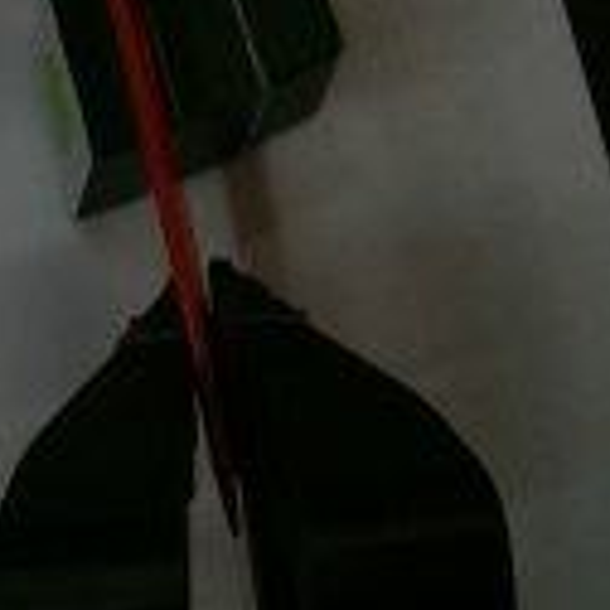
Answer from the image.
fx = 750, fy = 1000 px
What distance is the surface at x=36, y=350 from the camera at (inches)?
7.1 inches
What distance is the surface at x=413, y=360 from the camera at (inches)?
7.7 inches
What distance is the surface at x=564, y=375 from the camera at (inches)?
7.9 inches
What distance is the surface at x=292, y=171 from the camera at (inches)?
7.7 inches
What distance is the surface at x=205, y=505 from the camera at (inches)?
7.2 inches
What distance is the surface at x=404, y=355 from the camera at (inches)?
7.7 inches
